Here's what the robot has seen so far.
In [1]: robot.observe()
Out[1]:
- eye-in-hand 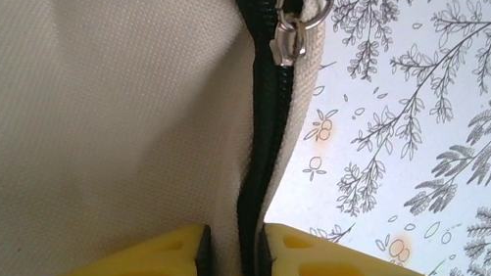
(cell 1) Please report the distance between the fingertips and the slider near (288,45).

about 5.0 centimeters

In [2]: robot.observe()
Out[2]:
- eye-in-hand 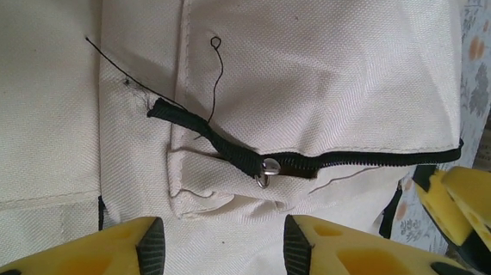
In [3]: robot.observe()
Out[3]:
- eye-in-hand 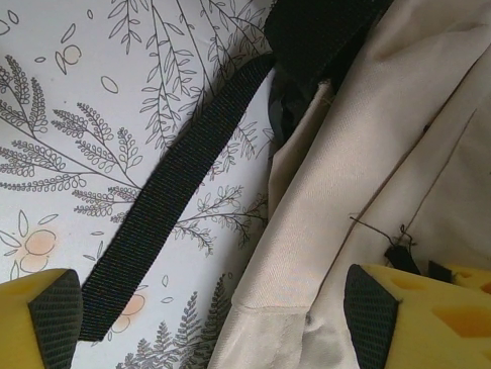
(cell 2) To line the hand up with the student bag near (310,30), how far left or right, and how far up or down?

3.7 centimeters to the right / 4.0 centimeters up

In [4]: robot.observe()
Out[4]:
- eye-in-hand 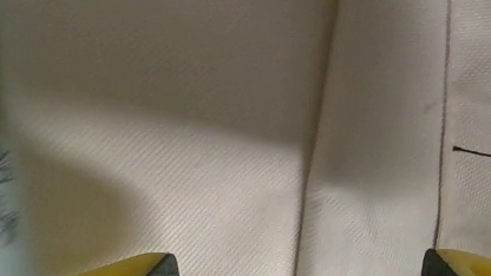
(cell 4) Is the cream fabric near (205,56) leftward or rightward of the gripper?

left

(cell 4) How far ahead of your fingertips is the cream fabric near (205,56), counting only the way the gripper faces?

about 2.8 centimeters

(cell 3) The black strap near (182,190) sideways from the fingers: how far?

1.2 centimeters to the left

